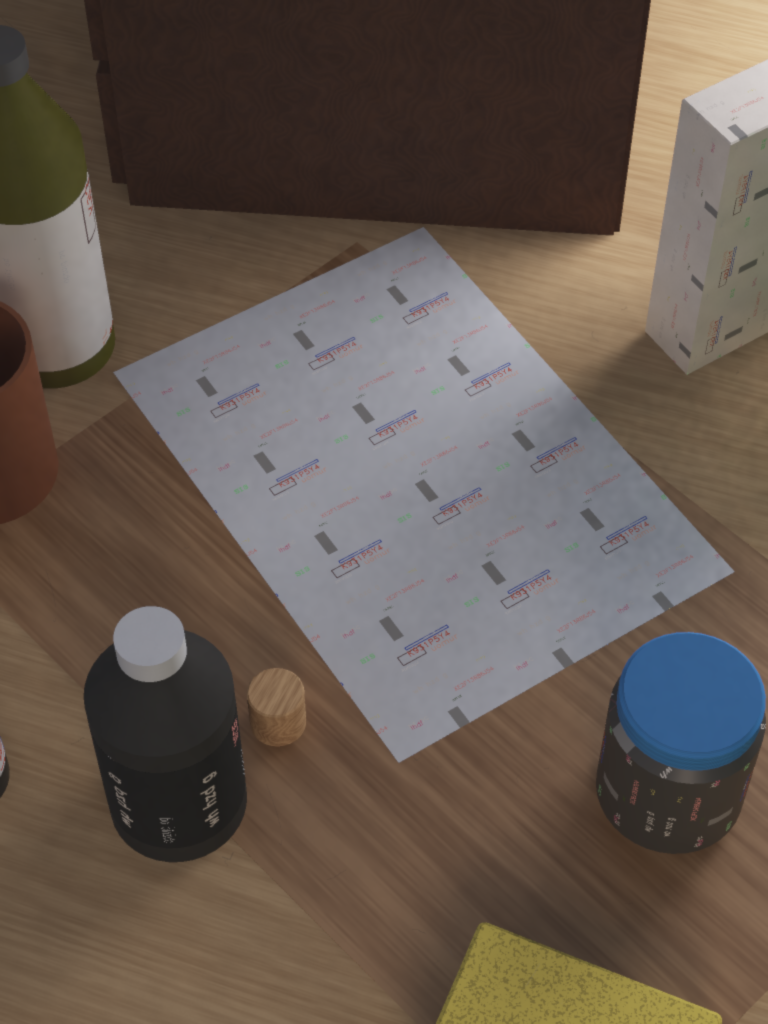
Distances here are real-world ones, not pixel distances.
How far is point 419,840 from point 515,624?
0.435 feet

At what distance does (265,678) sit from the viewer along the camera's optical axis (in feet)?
3.16

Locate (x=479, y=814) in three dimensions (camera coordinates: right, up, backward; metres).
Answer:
(0.046, -0.146, -0.954)

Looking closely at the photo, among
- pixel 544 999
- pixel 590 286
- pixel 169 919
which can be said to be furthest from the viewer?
pixel 590 286

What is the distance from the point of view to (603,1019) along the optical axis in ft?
2.82

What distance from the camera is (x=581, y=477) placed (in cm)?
107.3

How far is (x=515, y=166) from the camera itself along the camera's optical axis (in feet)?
3.75

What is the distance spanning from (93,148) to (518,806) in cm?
51.7

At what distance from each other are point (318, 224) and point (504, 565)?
0.27 metres

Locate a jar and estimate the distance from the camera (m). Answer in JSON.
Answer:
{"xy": [680, 742], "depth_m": 0.868}

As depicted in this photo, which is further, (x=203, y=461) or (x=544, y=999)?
(x=203, y=461)

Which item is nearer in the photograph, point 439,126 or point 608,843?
point 608,843

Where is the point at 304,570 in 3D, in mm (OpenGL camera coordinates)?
(-42, -31, -1037)

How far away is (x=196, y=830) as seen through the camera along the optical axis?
0.92 meters

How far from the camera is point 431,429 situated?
1.09m

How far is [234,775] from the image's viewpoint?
2.991 ft

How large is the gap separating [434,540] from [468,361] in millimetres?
126

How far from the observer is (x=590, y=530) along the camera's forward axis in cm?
105.2
